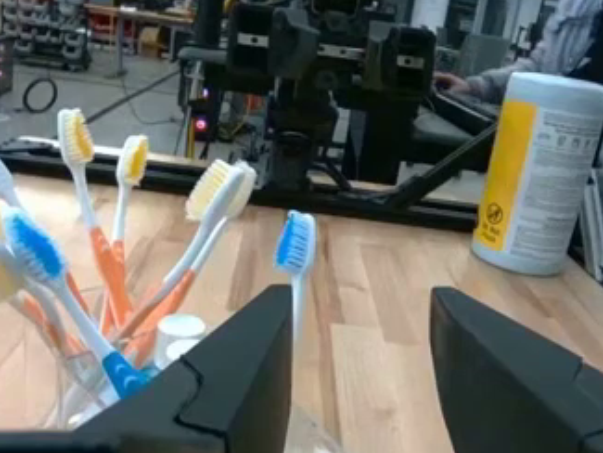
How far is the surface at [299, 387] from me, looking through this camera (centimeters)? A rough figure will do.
Its depth is about 34 cm.

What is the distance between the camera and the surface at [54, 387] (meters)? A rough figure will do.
The surface at [54, 387] sits about 0.31 m away.

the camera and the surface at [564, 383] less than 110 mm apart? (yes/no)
yes

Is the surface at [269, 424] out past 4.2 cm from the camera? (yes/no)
yes

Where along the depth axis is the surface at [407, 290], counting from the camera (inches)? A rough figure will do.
18 in.

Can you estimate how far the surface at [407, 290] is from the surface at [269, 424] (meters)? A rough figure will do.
0.39 m or so.

